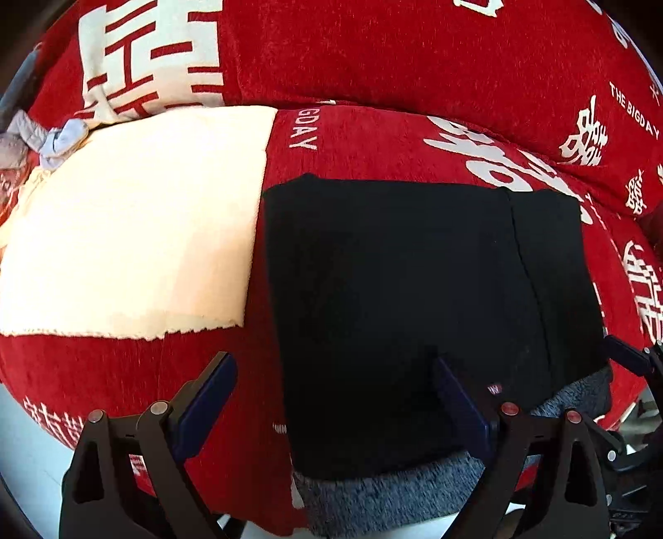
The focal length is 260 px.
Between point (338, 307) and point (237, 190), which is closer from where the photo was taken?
point (338, 307)

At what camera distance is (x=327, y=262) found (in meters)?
0.13

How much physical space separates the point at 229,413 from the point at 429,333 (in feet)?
0.43

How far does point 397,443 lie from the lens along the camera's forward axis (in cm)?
8.9

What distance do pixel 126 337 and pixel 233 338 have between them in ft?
0.33

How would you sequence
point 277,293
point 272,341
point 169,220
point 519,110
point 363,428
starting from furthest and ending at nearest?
point 519,110 > point 169,220 > point 272,341 > point 277,293 > point 363,428

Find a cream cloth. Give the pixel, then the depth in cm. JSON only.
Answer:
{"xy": [124, 224], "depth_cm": 19.6}

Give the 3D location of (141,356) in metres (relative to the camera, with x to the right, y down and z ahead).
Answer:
(-0.147, 0.060, 0.155)

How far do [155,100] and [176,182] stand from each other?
238mm

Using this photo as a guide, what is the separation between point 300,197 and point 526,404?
6.86 inches

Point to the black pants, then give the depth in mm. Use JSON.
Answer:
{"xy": [406, 298], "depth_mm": 119}

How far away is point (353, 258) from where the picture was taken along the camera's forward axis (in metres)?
0.13

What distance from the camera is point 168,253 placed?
0.19 meters

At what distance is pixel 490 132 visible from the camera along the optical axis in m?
0.34

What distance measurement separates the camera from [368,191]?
0.479 feet

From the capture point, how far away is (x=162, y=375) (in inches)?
5.98

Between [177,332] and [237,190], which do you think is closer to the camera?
[177,332]

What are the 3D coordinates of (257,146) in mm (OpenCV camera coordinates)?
(-85, -153, 261)

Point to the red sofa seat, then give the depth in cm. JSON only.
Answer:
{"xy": [373, 141], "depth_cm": 27.5}

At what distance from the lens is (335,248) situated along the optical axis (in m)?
0.13
